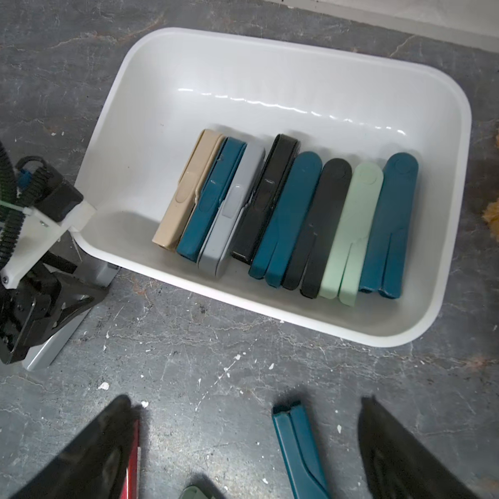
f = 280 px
Planning a pinch grasp: is the white storage box at pixel [361, 108] narrower than the 20 centimeters finger gap? Answer: nope
what is distance of the white storage box at pixel [361, 108] to the camera Answer: The image puts the white storage box at pixel [361, 108] at a depth of 30.7 centimeters.
How much length does the white storage box at pixel [361, 108] have? Answer: Based on the photo, the length of the white storage box at pixel [361, 108] is estimated at 34.9 centimeters.
